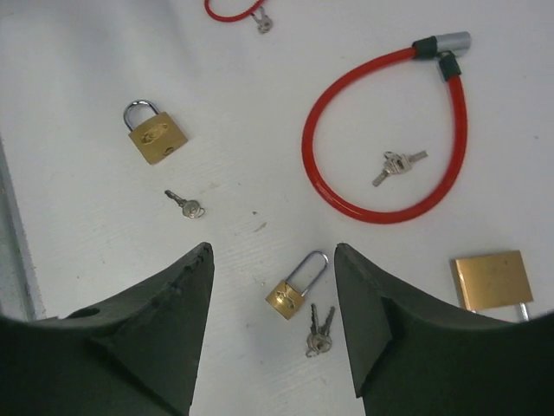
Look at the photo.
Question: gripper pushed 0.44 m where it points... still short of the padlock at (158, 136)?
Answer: no

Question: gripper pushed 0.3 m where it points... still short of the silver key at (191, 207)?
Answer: no

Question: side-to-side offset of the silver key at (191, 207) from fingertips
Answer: 3.5 in to the left, more or less.

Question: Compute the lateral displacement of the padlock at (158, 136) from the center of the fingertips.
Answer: Roughly 5.0 in to the left.

